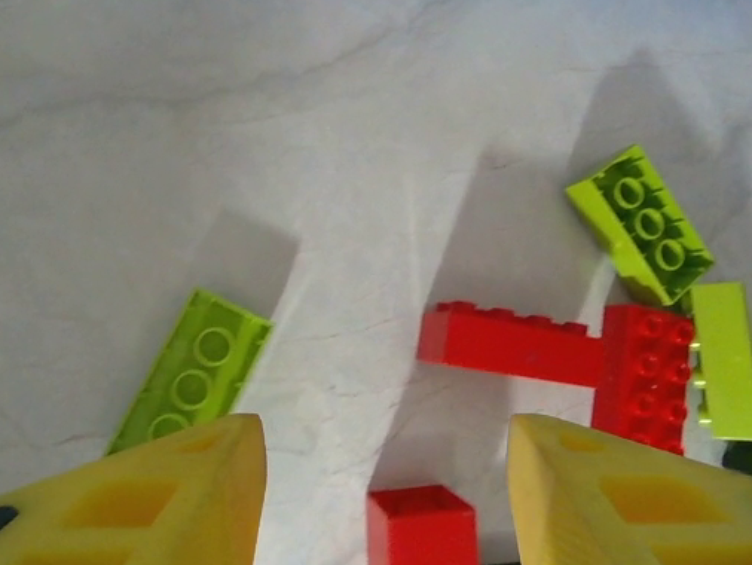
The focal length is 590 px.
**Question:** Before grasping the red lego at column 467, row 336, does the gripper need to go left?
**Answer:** No

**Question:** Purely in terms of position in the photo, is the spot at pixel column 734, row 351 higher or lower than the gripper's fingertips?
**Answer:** Higher

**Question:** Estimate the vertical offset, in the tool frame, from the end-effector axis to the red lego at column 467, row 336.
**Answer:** Down by 2.1 in

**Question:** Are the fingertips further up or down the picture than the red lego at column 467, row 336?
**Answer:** Down

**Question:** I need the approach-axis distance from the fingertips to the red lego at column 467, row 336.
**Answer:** 4.0 in

